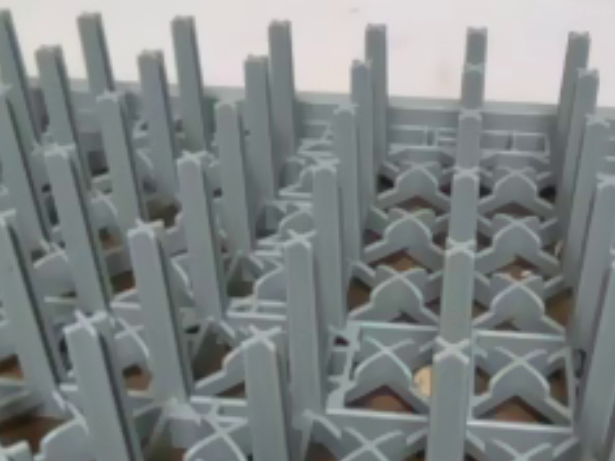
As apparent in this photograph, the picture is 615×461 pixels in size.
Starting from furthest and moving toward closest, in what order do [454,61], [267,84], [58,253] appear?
[454,61] > [267,84] > [58,253]

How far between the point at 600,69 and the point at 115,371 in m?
0.43

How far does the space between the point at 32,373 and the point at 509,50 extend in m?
0.39

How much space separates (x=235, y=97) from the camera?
539 mm

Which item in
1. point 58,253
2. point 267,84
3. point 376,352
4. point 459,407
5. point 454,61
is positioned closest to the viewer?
point 459,407

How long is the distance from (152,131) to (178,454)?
23.0cm

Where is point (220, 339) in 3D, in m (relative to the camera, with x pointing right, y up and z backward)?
(-0.037, -0.048, -0.365)

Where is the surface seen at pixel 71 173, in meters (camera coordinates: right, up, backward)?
(-0.099, 0.023, -0.373)

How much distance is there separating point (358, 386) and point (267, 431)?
0.08 meters

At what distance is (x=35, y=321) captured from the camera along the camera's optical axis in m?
0.34

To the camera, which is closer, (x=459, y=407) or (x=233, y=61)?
(x=459, y=407)

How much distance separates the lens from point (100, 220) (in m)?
0.45

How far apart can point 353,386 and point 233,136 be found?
5.48 inches

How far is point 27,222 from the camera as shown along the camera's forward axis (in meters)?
0.45

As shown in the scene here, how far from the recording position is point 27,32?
64.5 centimetres

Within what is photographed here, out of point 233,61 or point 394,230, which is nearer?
point 394,230

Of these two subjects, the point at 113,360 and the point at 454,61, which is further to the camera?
the point at 454,61

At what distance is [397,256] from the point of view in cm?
42.9

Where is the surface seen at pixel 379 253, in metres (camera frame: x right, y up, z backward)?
(0.036, -0.012, -0.421)

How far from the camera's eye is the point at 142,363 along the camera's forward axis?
355 mm

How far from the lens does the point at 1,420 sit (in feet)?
1.10

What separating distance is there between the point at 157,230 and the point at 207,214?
0.05 m

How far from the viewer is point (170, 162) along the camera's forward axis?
0.48 meters
